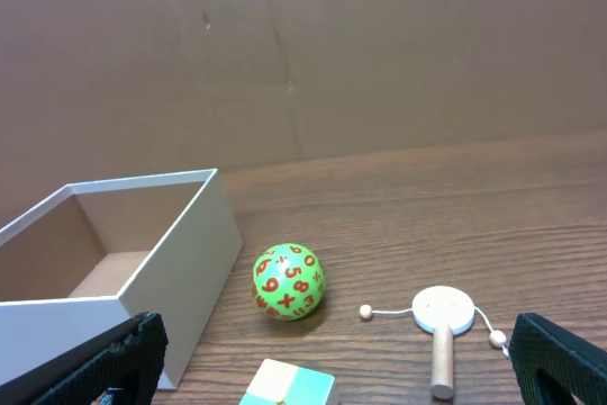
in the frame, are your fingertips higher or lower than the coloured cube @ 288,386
In the frame, the fingertips appear higher than the coloured cube @ 288,386.

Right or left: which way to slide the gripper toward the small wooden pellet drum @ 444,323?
The small wooden pellet drum @ 444,323? right.

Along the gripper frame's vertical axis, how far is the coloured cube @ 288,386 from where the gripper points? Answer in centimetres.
It's 12.3 centimetres down in the gripper's frame.

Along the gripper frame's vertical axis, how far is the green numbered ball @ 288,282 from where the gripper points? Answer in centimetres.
Move the gripper 11.2 centimetres down.

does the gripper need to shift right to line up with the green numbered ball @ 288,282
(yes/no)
No

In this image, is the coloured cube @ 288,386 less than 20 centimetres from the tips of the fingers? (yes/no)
Yes

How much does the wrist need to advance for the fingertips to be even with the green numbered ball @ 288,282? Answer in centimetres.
16.9 centimetres ahead.

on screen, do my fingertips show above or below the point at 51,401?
In the frame, the fingertips are above the point at 51,401.

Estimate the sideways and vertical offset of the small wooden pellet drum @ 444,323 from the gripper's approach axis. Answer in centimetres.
Move 8.8 centimetres right and 13.7 centimetres down.

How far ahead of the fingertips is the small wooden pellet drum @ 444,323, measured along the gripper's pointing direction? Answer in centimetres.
15.2 centimetres forward.

